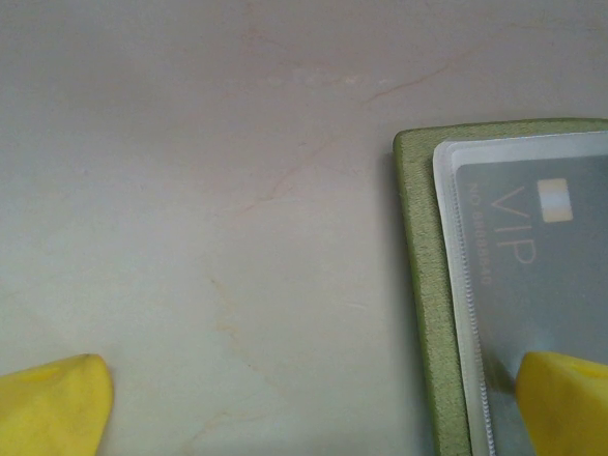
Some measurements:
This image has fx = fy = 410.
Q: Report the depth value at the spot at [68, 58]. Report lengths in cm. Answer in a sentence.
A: The estimated depth of the spot at [68, 58] from the camera is 10.3 cm.
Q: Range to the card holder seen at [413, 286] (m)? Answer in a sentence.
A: Along the camera's viewing axis, the card holder seen at [413, 286] is 0.102 m out.
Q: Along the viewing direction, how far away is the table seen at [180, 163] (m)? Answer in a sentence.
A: Seen from the camera, the table seen at [180, 163] lies at a depth of 0.103 m.
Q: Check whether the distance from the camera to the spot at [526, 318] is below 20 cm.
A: Yes
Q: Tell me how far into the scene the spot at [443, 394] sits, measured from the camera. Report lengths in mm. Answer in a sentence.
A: The spot at [443, 394] has a depth from the camera of 97 mm.
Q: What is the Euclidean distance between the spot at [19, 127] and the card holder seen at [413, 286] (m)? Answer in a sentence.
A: The vector from the spot at [19, 127] to the card holder seen at [413, 286] has a length of 0.105 m.
